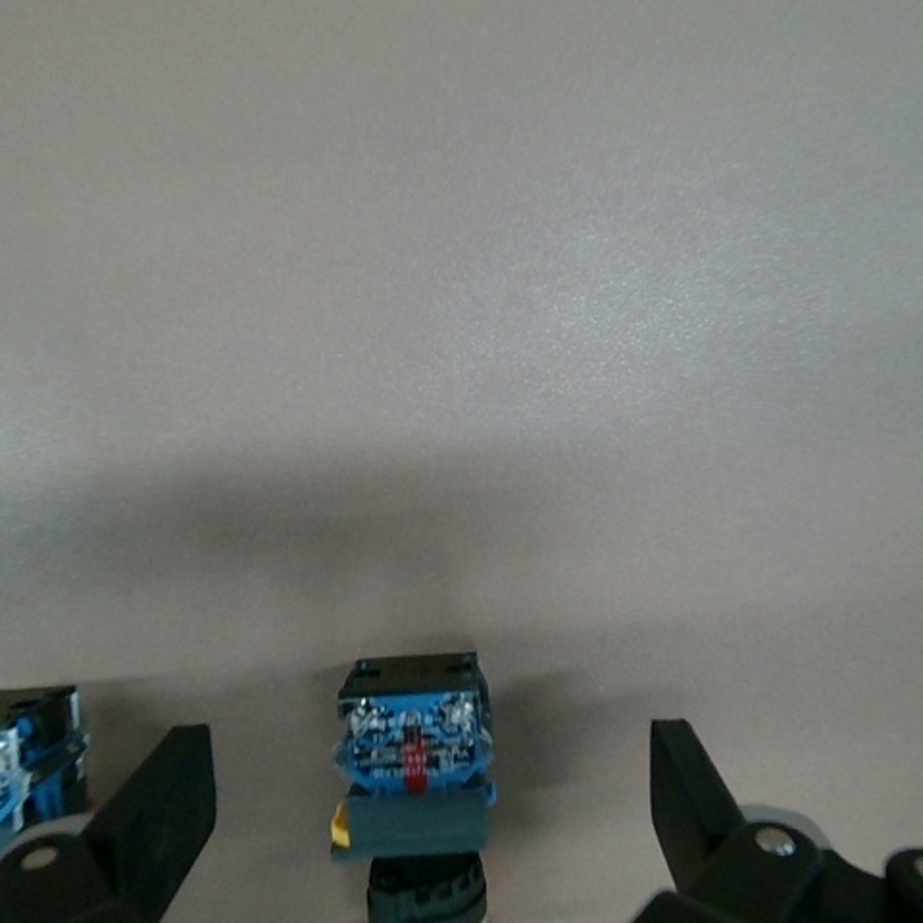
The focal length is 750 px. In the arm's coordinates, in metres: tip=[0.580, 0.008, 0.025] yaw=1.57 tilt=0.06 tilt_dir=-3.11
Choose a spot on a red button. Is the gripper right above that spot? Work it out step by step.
Red button: at (416, 754)
Going straight down, the gripper lands at: (434, 722)
Gap right in the picture ~ -0.005 m
Gap up in the picture ~ -0.008 m
Picture right, in the arm's axes = (cos(yaw), sin(yaw)) = (cos(1.57), sin(1.57)) = (0.001, 1.000)
Picture up, in the arm's axes = (-sin(yaw), cos(yaw)) = (-1.000, 0.001)
Move = gap right * picture right + gap up * picture up = -0.005 * (0.001, 1.000) + (-0.008) * (-1.000, 0.001) = (0.008, -0.005) m
New position = tip + move = (0.580, 0.008) + (0.008, -0.005) = (0.588, 0.003) m
Distance to move = sqrt(0.008**2 + (-0.005)**2) = 0.009 m
Lined up (within 0.02 m)? 0.009 < 0.02, so yes
